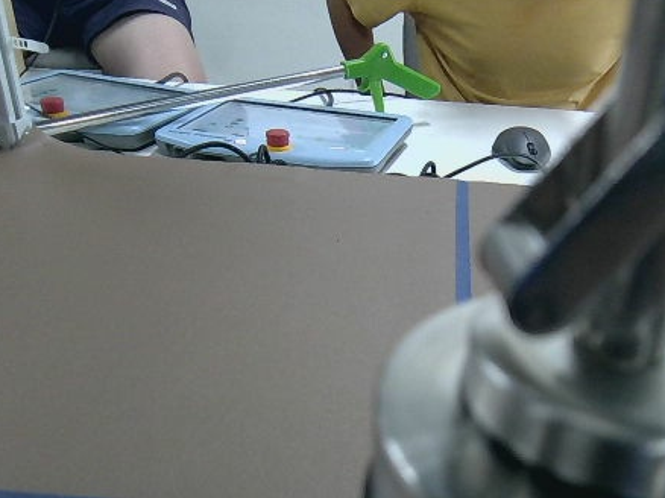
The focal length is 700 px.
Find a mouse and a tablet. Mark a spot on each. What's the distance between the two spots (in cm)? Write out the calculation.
Mouse: pixel (520, 140), depth ≈ 96.0 cm
Tablet: pixel (324, 137), depth ≈ 91.5 cm
Difference across the image ≈ 26.3 cm
Depth difference = 96.0 − 91.5 = 4.5 cm
Total distance = √(difference across the image² + depth difference²) = √(26.3² + 4.5²) = 26.7 cm
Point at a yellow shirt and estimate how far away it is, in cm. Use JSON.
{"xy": [497, 46], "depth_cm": 126.7}
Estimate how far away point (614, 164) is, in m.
0.068
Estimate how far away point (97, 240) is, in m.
0.465
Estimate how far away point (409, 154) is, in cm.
96.2
